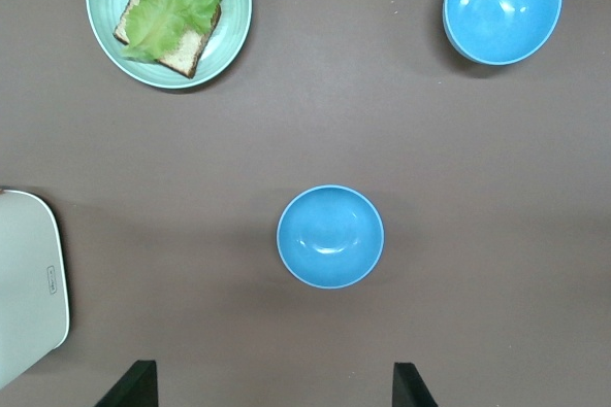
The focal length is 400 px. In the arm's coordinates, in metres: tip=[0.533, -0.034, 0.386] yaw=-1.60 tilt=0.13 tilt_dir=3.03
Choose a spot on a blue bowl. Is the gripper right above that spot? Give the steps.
Blue bowl: at (330, 233)
Going straight down, the gripper lands at: (297, 206)
Offset right in the picture ≈ 0.044 m
Offset up in the picture ≈ -0.041 m
Picture right, in the arm's axes = (cos(yaw), sin(yaw)) = (cos(-1.60), sin(-1.60)) = (-0.029, -1.000)
Picture up, in the arm's axes = (-sin(yaw), cos(yaw)) = (1.000, -0.029)
Move = offset right × picture right + offset up × picture up = 0.044 × (-0.029, -1.000) + (-0.041) × (1.000, -0.029) = (-0.042, -0.043) m
New position = tip + move = (0.533, -0.034) + (-0.042, -0.043) = (0.491, -0.077) m
Distance to move = √((-0.042)² + (-0.043)²) = 0.060 m
Lined up (within 0.02 m)? 0.060 ≥ 0.02, so no
